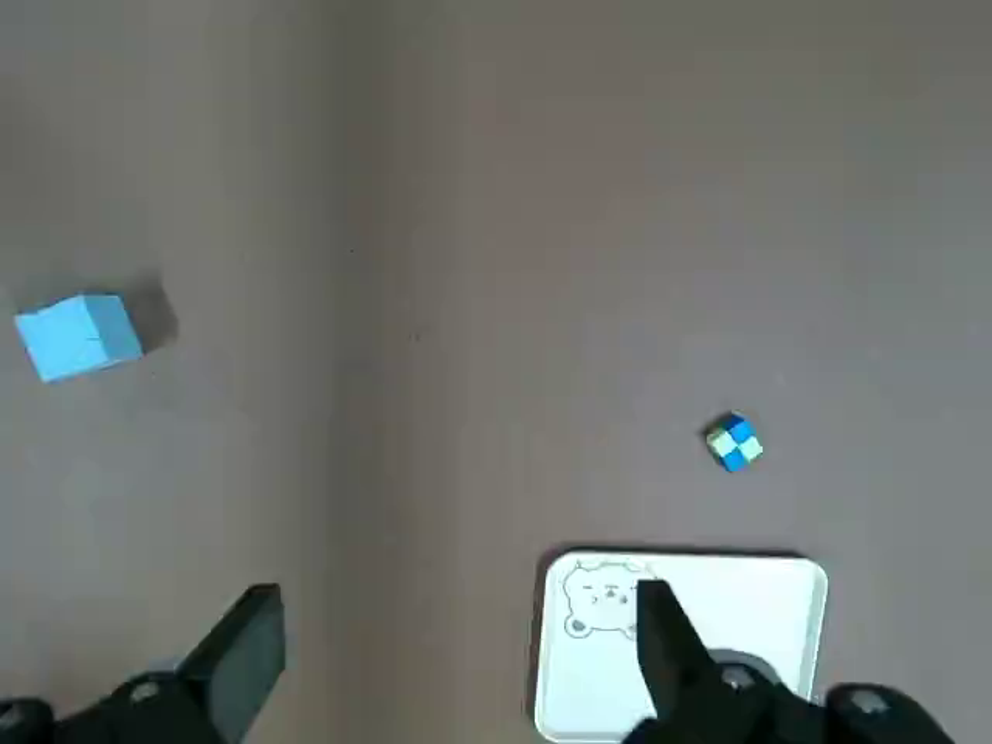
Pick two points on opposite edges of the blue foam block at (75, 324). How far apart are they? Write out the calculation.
Actual size ≈ 6.4 cm
Edge pixels: (68, 298), (89, 371)
Apparent size = √((89 - 68)² + (371 - 298)²) = 76 px
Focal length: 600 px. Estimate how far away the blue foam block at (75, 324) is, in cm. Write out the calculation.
Distance = focal length · actual size / apparent size = 600 · 6.4 / 76 = 50.5 cm
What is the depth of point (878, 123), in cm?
57.6
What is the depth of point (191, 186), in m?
0.549
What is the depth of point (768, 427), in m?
0.619
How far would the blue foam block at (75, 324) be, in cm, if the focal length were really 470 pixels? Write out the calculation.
Distance = focal length · actual size / apparent size = 470 · 6.4 / 76 = 39.6 cm
